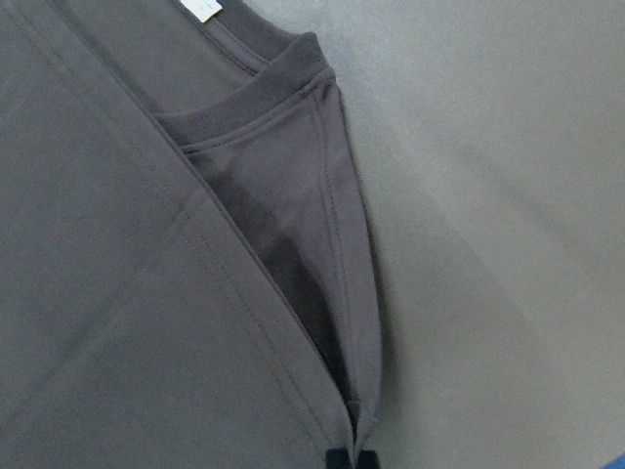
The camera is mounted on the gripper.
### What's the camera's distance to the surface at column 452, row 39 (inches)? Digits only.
7.6

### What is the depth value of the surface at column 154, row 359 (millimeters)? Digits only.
209

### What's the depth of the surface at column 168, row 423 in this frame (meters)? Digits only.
0.204

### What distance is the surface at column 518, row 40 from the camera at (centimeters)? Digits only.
18.7

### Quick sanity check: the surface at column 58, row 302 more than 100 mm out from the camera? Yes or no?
Yes.

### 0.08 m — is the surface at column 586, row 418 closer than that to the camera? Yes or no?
No.

